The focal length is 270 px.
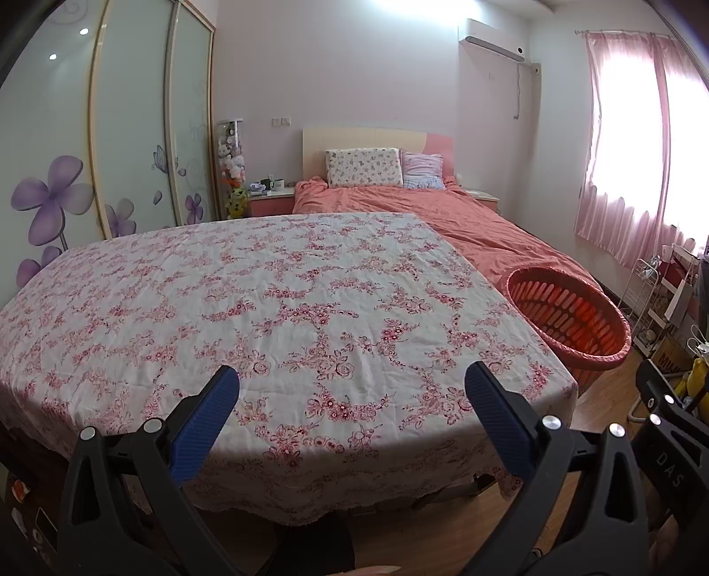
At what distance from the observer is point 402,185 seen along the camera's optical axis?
2295 millimetres

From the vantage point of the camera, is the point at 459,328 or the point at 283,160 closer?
the point at 459,328

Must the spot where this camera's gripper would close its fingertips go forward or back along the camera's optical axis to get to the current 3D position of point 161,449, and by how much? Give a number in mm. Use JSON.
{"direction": "back", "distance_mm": 74}

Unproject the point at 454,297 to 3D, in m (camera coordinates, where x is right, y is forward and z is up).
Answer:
(0.137, 0.352, -0.011)

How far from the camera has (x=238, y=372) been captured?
231mm

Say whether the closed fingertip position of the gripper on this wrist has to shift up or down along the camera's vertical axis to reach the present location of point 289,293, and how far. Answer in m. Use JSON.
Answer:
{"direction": "up", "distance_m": 0.030}

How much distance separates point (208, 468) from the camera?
164mm

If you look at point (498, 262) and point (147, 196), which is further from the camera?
point (147, 196)

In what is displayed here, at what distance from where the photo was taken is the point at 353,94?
210.9 cm

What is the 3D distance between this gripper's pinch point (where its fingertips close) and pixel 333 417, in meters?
0.096

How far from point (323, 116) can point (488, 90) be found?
186.8 centimetres

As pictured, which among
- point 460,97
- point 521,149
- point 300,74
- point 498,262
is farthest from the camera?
point 521,149

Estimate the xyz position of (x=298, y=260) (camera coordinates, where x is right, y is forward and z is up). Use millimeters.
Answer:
(-87, 432, 46)

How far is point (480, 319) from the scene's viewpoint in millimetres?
312

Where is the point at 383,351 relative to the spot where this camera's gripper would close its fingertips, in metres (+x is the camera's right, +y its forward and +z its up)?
(0.030, 0.134, -0.027)

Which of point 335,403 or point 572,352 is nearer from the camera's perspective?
point 335,403

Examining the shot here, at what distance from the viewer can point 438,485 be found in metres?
0.227

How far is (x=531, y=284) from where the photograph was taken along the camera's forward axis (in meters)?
0.477

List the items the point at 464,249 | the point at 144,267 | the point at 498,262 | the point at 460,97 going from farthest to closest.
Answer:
1. the point at 460,97
2. the point at 464,249
3. the point at 498,262
4. the point at 144,267

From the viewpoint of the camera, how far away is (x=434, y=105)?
2.237 metres

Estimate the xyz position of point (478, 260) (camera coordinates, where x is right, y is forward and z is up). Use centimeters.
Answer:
(51.1, 103.0, 11.8)

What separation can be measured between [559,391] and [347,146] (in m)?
2.519

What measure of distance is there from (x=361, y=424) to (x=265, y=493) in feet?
0.383

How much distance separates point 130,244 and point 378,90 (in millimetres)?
2528

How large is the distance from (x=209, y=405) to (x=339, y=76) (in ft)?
9.156

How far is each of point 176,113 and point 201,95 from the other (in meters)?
0.576

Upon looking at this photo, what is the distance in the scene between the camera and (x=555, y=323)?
0.482m
